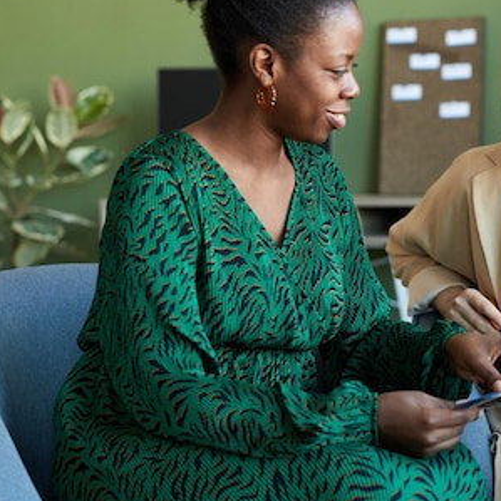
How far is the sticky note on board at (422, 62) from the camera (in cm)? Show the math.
Opposite edges: (408, 61), (440, 61)
Physical span ~ 13.0 cm
Apparent span = 440 - 408 = 32 px
Focal length ~ 1330 px
Depth = focal length * physical span / apparent span = 1330 * 13.0 / 32 = 540.3 cm
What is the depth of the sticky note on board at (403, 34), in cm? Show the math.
Opposite edges: (384, 36), (418, 35)
Physical span ~ 13.4 cm
Apparent span = sqrt((418 - 384)**2 + (36 - 35)**2) = 34 px
Depth = focal length * physical span / apparent span = 1330 * 13.4 / 34 = 524.2 cm
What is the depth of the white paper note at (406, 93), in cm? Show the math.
Opposite edges: (390, 92), (422, 92)
Physical span ~ 12.7 cm
Apparent span = 422 - 390 = 32 px
Depth = focal length * physical span / apparent span = 1330 * 12.7 / 32 = 527.8 cm
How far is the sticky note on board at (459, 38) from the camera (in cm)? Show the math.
Opposite edges: (444, 38), (477, 36)
Physical span ~ 13.1 cm
Apparent span = sqrt((477 - 444)**2 + (38 - 36)**2) = 33 px
Depth = focal length * physical span / apparent span = 1330 * 13.1 / 33 = 528.0 cm
